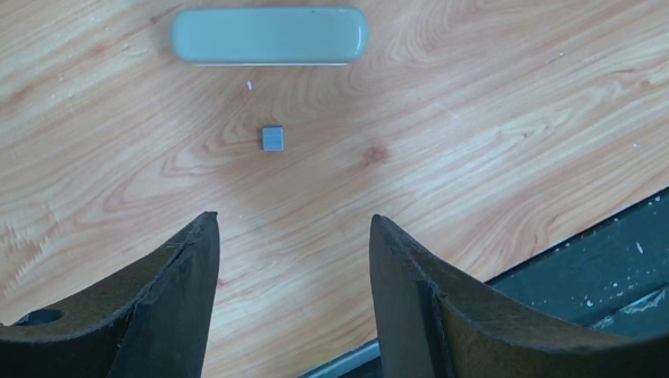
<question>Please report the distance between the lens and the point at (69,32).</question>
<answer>0.273 meters.</answer>
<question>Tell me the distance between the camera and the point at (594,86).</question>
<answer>0.330 meters.</answer>
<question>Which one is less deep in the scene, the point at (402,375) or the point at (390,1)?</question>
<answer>The point at (402,375).</answer>
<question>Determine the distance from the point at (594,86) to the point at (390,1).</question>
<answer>0.147 meters.</answer>
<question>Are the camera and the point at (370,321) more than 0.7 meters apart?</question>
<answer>Nope.</answer>
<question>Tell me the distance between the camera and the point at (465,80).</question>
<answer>0.316 meters.</answer>
